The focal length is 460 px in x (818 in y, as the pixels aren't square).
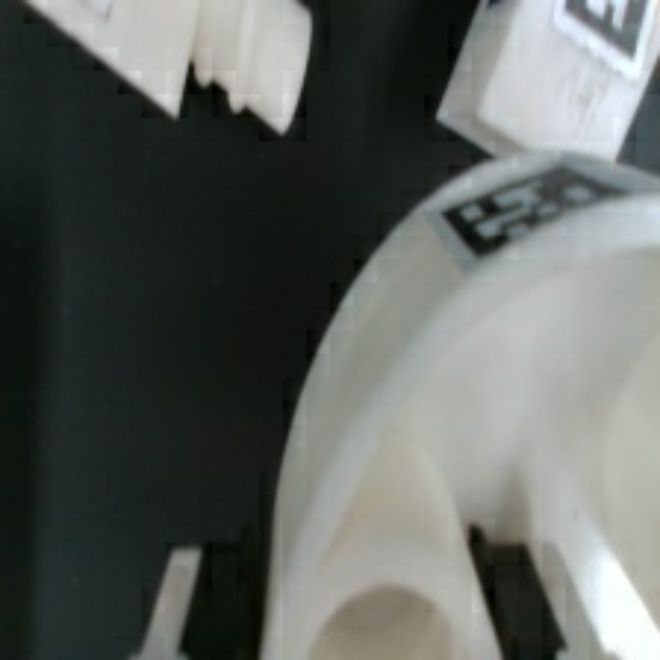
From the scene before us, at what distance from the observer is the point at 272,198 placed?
0.146 m

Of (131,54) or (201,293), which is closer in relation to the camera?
(131,54)

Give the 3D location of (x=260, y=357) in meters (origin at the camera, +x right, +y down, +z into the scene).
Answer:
(-0.024, 0.006, 0.152)

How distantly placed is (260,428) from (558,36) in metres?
0.107

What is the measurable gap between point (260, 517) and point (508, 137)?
10.3 centimetres

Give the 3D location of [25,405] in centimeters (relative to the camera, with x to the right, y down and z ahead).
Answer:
(-9.8, 1.4, 14.8)

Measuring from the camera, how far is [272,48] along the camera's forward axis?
0.120 m

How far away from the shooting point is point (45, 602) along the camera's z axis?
0.514 ft

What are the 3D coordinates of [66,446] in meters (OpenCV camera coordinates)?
(-0.086, 0.022, 0.151)

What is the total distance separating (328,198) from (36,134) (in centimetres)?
8.7

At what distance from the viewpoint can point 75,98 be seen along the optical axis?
0.138 m

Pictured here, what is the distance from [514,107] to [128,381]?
0.122m

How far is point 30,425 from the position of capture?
149 millimetres

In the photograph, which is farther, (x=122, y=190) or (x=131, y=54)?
(x=122, y=190)

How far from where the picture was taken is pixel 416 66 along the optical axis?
0.475 feet

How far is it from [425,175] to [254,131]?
0.055 metres

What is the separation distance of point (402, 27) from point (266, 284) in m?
0.061

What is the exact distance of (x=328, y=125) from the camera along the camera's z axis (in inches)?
5.70

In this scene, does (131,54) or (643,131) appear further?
(643,131)

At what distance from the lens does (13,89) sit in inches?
5.36

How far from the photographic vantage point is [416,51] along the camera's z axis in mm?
144
